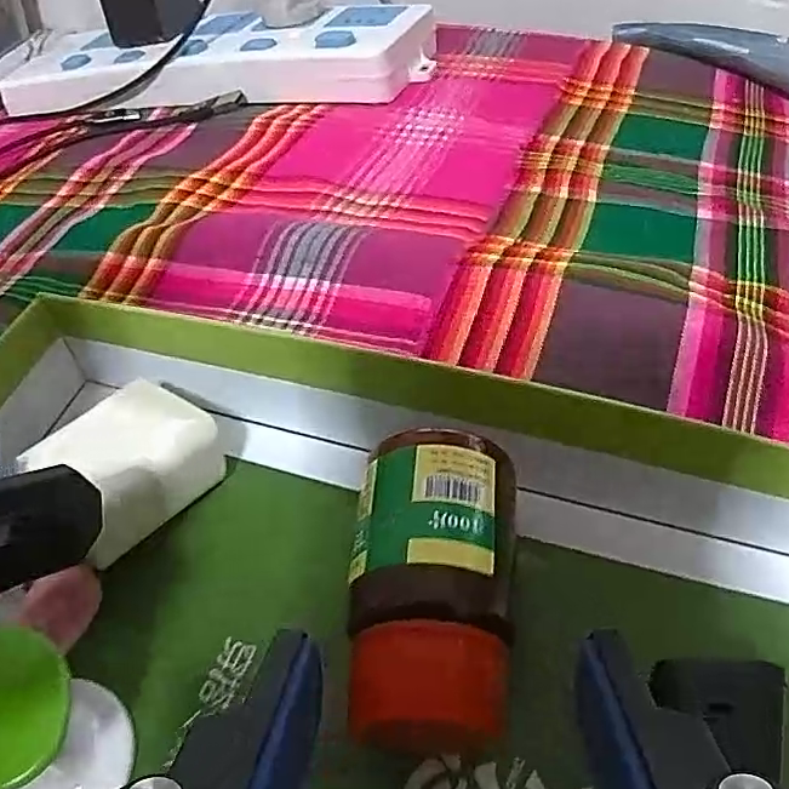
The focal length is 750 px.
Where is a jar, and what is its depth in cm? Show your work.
Location: (435, 573)
Opposite edges: (350, 593), (508, 595)
Size in the image = sqrt((508 - 350)**2 + (595 - 593)**2) = 158 px
Real size ~ 2.7 cm
Distance = focal length * real size / size in the image = 750 * 2.7 / 158 = 12.8 cm
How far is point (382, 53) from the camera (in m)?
0.286
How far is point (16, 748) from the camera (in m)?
0.108
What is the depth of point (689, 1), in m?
0.402
